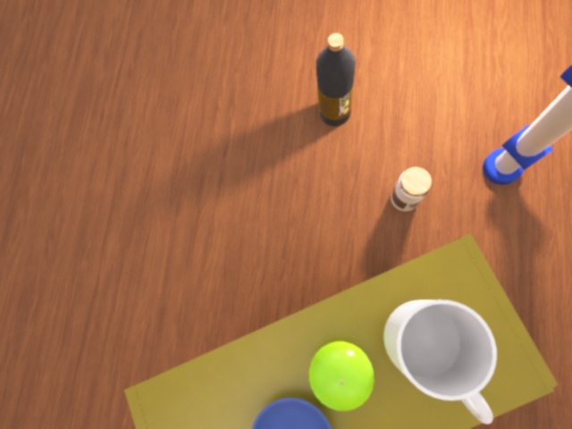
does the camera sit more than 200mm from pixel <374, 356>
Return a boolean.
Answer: true
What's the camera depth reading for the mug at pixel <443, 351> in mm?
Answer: 410mm
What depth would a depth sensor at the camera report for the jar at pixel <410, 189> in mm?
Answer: 873mm
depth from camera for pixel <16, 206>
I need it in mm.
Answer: 1153mm
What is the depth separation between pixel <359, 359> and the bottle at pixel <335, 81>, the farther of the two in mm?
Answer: 492mm
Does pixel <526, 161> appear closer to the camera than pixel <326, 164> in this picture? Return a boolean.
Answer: true
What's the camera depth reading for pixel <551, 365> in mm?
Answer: 901mm
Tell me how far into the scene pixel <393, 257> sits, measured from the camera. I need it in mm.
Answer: 994mm
